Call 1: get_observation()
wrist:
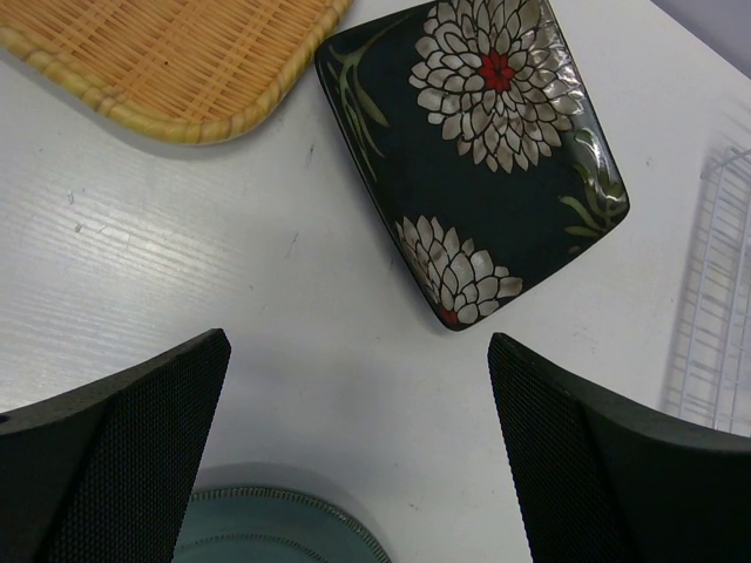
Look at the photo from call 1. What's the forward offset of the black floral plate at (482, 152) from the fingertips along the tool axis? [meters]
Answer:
0.191
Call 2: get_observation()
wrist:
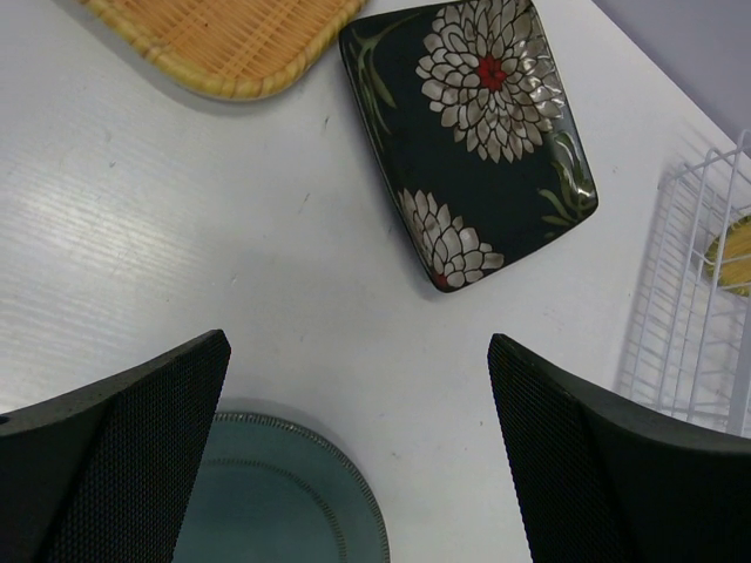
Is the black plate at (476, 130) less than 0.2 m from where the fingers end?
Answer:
no
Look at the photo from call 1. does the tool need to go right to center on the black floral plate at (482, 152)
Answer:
yes
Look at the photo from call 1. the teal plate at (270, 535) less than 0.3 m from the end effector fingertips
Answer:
yes
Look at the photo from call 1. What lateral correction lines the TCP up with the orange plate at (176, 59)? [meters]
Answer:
left 0.100
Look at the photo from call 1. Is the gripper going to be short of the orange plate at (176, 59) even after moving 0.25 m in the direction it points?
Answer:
no
